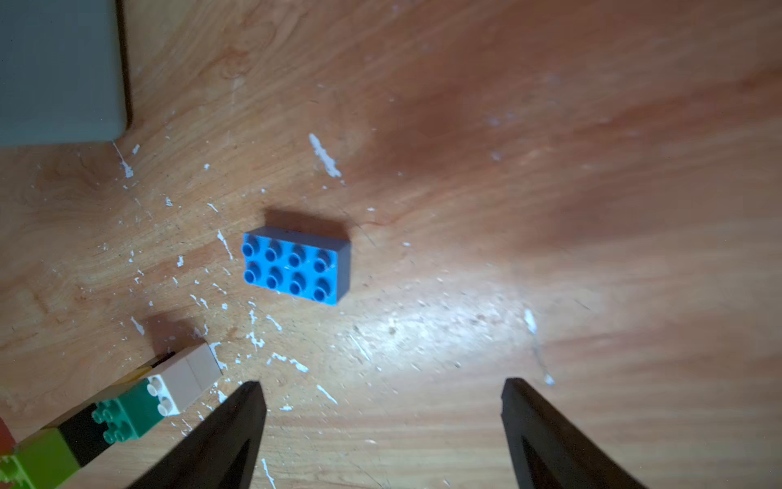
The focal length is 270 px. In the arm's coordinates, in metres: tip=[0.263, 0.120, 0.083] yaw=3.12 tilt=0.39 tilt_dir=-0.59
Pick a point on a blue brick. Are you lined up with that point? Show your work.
Blue brick: at (297, 263)
Spot straight below the gripper: (425, 299)
Offset right in the image ≈ -0.070 m
Offset up in the image ≈ 0.019 m
Image right, in the arm's axes = (cos(yaw), sin(yaw)) = (cos(3.12), sin(3.12)) = (-1.000, 0.022)
Image up, in the arm's axes = (-sin(yaw), cos(yaw)) = (-0.022, -1.000)
Move = offset right * image right + offset up * image up = -0.070 * (-1.000, 0.022) + 0.019 * (-0.022, -1.000) = (0.070, -0.021) m
New position = tip + move = (0.263, 0.120) + (0.070, -0.021) = (0.333, 0.099) m
Length of the move = sqrt(0.070^2 + (-0.021)^2) = 0.073 m
Lined up (within 0.02 m)? 0.073 >= 0.02, so no
